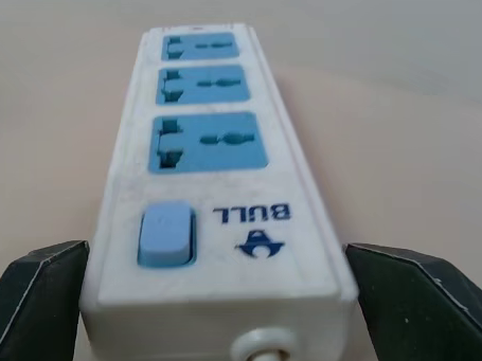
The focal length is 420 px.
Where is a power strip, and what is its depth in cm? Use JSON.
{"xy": [217, 267], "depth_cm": 8.5}
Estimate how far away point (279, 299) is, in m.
0.080
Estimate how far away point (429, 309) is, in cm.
6.9
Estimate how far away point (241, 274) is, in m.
0.084
